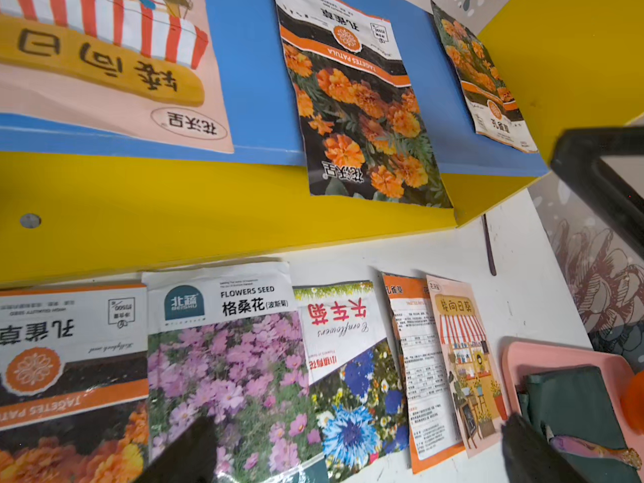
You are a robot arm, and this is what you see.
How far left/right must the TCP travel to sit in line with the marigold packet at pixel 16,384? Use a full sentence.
The off-center distance of the marigold packet at pixel 16,384 from the gripper centerline is 18.8 cm left.

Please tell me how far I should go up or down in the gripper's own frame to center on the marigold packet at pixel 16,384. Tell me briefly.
It's 6.3 cm down in the gripper's frame.

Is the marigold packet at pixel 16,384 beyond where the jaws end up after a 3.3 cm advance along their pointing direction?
yes

